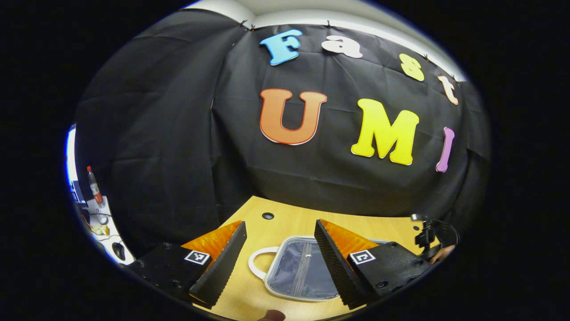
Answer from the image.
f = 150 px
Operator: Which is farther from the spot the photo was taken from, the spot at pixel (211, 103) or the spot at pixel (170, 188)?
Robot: The spot at pixel (211, 103).
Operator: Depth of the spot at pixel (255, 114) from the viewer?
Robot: 63.4 centimeters.
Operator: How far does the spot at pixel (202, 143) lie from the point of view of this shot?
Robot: 61.6 centimeters.
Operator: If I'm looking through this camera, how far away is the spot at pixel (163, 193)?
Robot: 45.8 centimeters.
